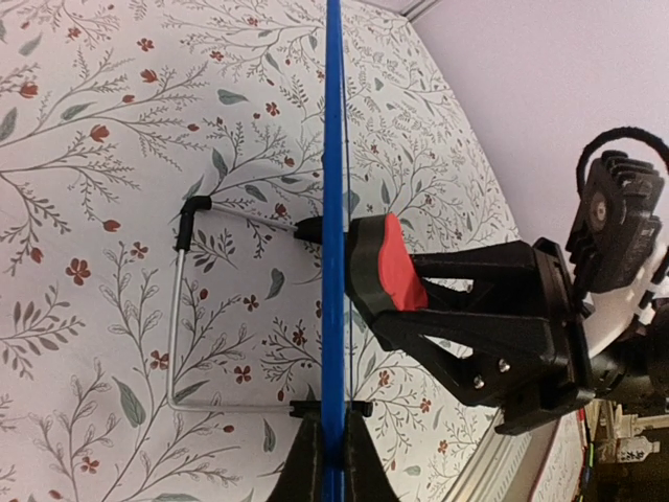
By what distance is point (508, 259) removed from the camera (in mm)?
167

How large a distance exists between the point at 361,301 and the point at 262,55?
1.050ft

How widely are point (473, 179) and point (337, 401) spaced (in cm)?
58.2

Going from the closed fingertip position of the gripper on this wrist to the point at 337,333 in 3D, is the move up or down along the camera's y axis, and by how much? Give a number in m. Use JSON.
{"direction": "up", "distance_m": 0.030}

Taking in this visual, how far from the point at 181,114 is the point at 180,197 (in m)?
0.077

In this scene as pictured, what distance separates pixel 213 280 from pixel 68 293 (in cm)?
10.5

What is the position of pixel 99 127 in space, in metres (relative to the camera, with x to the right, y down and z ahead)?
(-0.174, -0.090, 0.220)

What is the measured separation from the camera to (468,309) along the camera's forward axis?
19.2 cm

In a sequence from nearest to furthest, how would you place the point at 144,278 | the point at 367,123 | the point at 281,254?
the point at 144,278 < the point at 281,254 < the point at 367,123

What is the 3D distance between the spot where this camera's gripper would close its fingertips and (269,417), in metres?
0.176

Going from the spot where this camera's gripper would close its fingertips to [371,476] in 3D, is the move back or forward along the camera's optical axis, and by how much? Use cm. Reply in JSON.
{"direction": "back", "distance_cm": 3.2}

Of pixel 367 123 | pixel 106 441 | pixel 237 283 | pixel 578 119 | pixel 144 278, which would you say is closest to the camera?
pixel 106 441

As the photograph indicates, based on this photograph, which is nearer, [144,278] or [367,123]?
[144,278]

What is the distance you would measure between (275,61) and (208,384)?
1.089ft

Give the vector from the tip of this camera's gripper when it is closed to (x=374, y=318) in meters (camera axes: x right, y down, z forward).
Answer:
(0.019, -0.020, 0.062)

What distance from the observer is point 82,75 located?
0.216 meters

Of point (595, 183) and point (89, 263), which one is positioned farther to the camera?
point (89, 263)

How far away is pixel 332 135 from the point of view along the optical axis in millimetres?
109

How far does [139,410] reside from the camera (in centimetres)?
18.9

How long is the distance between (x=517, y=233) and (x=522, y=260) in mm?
574

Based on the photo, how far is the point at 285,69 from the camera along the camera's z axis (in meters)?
0.366

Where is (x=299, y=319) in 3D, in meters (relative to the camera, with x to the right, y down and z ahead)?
(-0.026, 0.060, 0.287)

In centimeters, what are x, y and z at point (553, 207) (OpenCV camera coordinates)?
(47.0, -8.2, 65.2)

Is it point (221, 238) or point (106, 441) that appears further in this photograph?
point (221, 238)

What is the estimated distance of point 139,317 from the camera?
208mm

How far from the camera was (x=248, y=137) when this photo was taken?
0.307 m

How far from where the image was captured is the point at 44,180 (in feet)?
0.607
